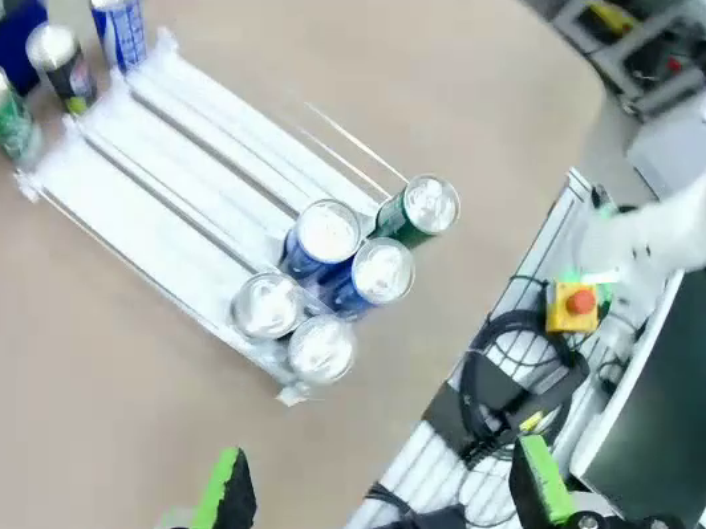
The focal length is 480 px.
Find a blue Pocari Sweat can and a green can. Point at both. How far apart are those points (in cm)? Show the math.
Blue Pocari Sweat can: pixel (324, 237), depth ≈ 36.3 cm
Green can: pixel (423, 208), depth ≈ 38.5 cm
Difference in the image plane ≈ 8.6 cm
Depth difference = 38.5 - 36.3 = 2.2 cm
Straight-line distance = sqrt(difference in the image plane^2 + depth difference^2) = sqrt(8.6^2 + 2.2^2) = 8.9 cm
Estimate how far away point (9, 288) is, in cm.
41.7
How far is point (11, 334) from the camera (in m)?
0.41
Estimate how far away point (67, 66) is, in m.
0.36
